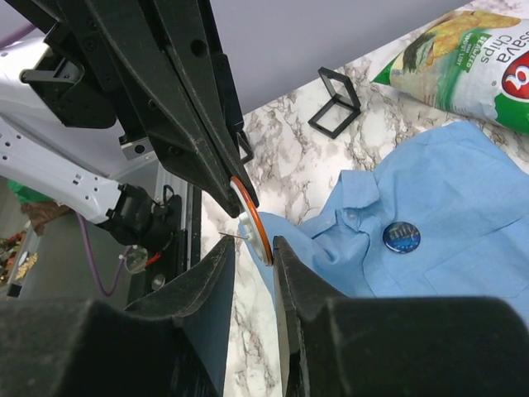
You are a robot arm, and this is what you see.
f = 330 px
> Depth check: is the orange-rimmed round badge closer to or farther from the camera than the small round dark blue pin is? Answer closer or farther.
Closer
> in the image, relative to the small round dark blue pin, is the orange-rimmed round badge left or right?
Left
